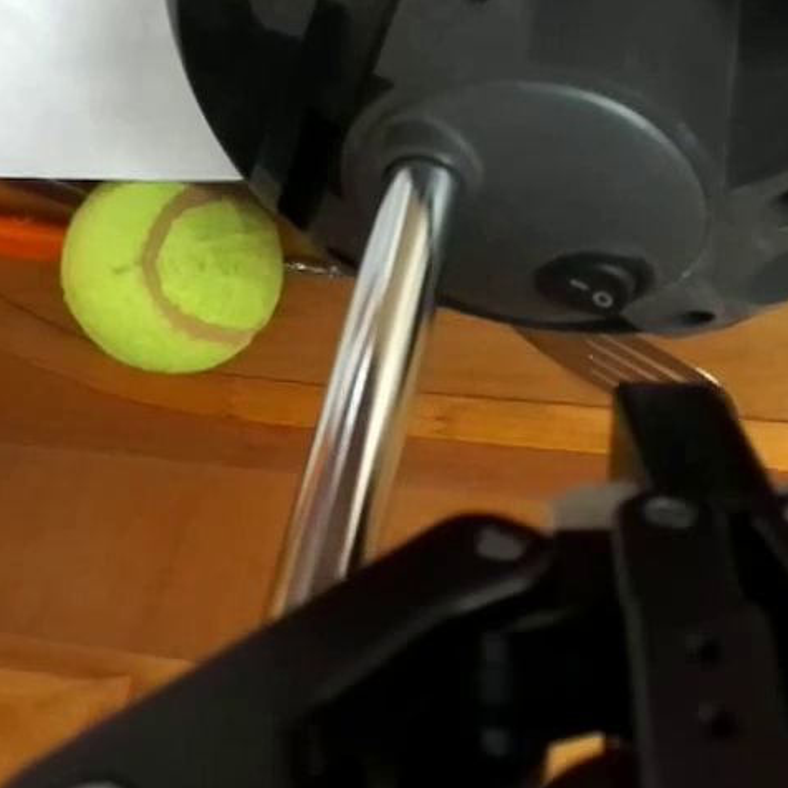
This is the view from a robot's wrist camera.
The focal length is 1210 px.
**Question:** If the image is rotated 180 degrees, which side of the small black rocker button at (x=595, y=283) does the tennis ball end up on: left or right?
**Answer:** right

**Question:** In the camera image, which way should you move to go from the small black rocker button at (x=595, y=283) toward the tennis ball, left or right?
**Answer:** left

